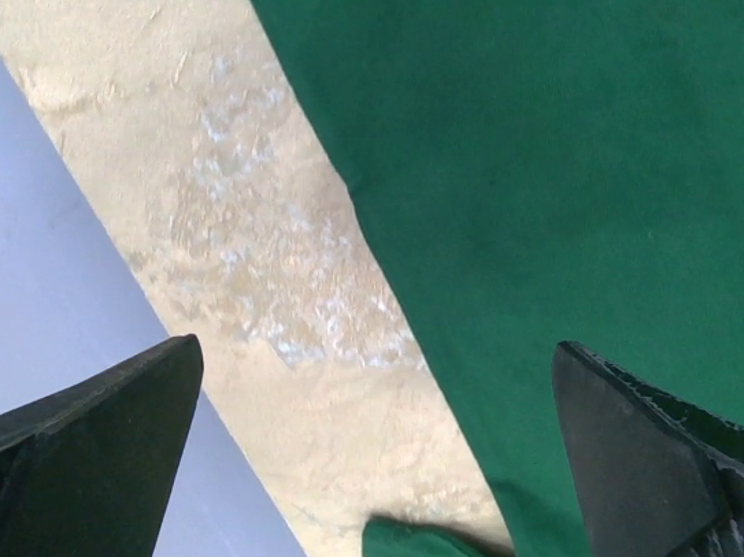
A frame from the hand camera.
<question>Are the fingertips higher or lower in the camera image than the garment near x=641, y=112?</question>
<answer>Lower</answer>
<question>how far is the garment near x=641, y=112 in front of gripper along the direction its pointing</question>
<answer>51mm</answer>
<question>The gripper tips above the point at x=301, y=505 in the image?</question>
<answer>Yes</answer>
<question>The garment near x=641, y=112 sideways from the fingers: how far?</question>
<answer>Right by 70mm</answer>
